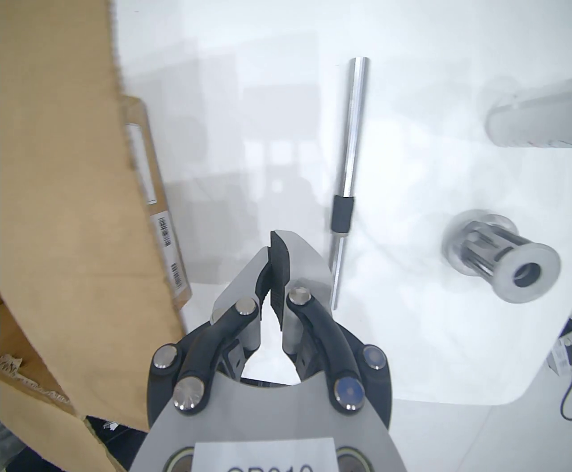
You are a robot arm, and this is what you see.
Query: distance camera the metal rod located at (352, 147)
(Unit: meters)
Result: Around 0.181 m
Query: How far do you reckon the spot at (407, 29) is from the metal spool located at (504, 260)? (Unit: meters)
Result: Around 0.181 m
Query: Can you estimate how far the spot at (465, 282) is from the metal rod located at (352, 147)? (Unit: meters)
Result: Around 0.173 m
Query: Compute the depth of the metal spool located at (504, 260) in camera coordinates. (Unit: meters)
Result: Around 0.134 m
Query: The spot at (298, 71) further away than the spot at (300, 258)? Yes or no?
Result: Yes
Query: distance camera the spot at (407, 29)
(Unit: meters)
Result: Around 0.149 m
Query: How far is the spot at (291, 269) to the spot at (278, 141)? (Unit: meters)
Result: Around 0.148 m
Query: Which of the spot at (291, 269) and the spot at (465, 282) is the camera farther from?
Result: The spot at (465, 282)
